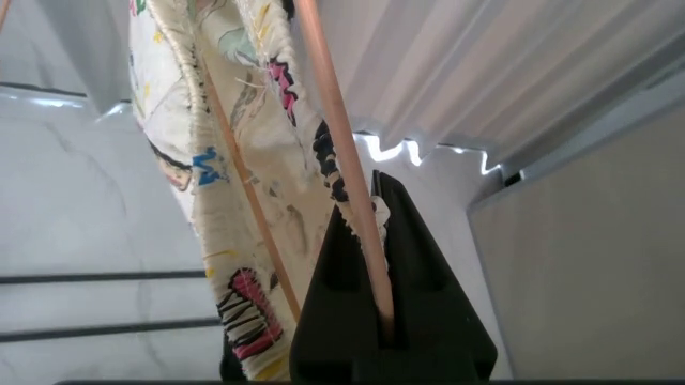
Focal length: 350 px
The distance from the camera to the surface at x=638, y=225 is 922 millimetres.
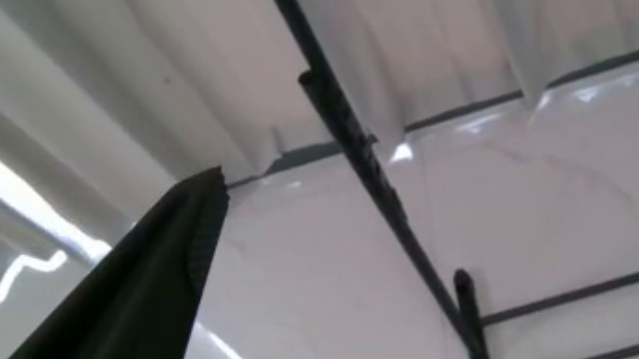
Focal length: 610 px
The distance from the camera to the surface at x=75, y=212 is 1700 millimetres.
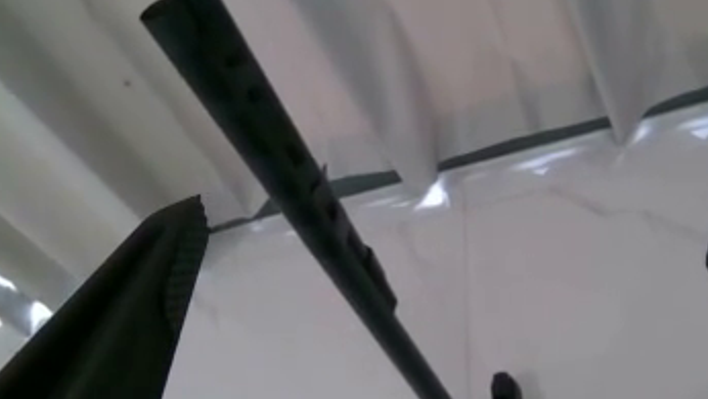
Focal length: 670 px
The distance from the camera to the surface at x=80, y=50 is 1209 millimetres.
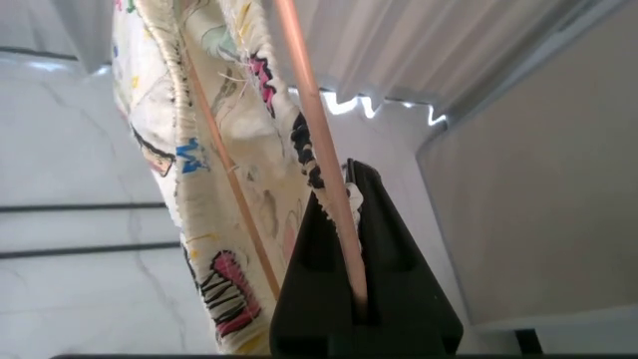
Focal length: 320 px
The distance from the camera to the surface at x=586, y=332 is 1050 millimetres.
